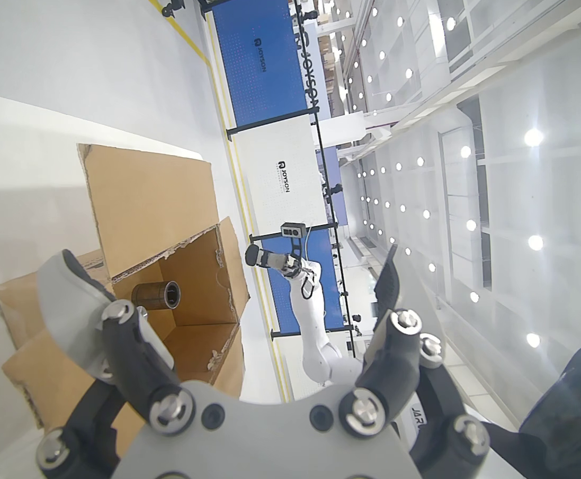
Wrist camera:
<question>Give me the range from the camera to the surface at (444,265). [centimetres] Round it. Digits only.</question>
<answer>572</answer>
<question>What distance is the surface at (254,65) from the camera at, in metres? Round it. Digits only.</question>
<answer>2.92</answer>
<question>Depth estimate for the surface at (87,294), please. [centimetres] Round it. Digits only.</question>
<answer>8</answer>
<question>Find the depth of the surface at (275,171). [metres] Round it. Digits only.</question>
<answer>3.15</answer>
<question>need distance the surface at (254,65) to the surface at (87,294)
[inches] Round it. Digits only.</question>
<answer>139</answer>
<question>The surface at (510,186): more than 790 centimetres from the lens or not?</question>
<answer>no</answer>
